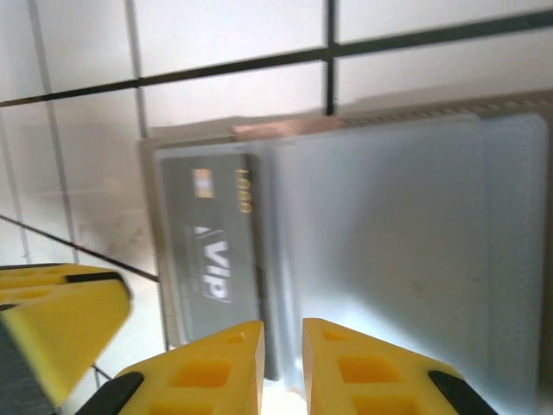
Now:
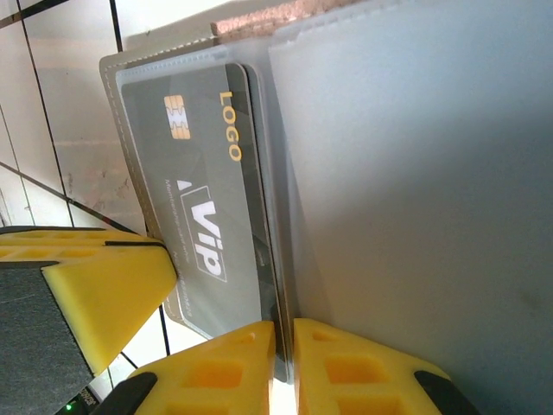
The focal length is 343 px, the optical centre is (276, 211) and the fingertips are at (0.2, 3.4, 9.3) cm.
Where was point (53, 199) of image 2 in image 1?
[58, 247]
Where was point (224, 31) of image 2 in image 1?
[240, 133]
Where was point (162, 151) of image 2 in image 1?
[185, 206]
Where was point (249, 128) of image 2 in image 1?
[257, 192]
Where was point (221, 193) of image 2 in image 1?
[232, 235]
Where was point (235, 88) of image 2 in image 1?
[251, 168]
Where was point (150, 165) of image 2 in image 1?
[170, 219]
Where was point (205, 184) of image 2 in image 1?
[220, 229]
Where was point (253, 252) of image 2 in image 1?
[253, 277]
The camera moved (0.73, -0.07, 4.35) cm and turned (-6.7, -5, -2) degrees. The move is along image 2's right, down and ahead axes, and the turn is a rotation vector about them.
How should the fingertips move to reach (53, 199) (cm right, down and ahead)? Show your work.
Match in image 1: (58, 247)
Lens distortion: small
Corrected for the turn = (58, 247) rotated by (6.7, 5, 2) degrees = (98, 199)
Disparity in x = 98 - 53 = 45 px
Pixels from centre = 98 - 276 = -178 px
Depth = (focal length * move right - pixels from centre * move ahead) / disparity = (343 * 0.73 - (-178) * 4.35) / 45 = (250.39 - (-774.3)) / 45 = 1024.69 / 45 = 22.8 cm
Right of the camera: about -15.1 cm
Down from the camera: about -0.8 cm
From the fingertips = (right, down, depth) - fingertips = (-15.1, -0.8, 22.8) - (0.2, 3.4, 9.3) = (-15.3, -4.2, 13.5) cm
Would the fingertips close on that exact spot? no
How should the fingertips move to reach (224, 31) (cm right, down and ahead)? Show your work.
Match in image 1: (240, 133)
Lens distortion: small
Corrected for the turn = (240, 133) rotated by (6.7, 5, 2) degrees = (273, 89)
Disparity in y = 89 - 31 = 58 px
Pixels from centre = 89 - 211 = -122 px
Depth = (focal length * move down - pixels from centre * move ahead) / disparity = (343 * (-0.07) - (-122) * 4.35) / 58 = (-24.01 - (-530.7)) / 58 = 506.69 / 58 = 8.7 cm
Right of the camera = (x - centre x) * depth / focal length = (224 - 276) * 8.7 / 343 = -1.3 cm
Down from the camera = (y - centre y) * depth / focal length = (31 - 211) * 8.7 / 343 = -4.6 cm
From the fingertips = (right, down, depth) - fingertips = (-1.3, -4.6, 8.7) - (0.2, 3.4, 9.3) = (-1.5, -8.0, -0.6) cm
Would the fingertips close on that exact spot? no
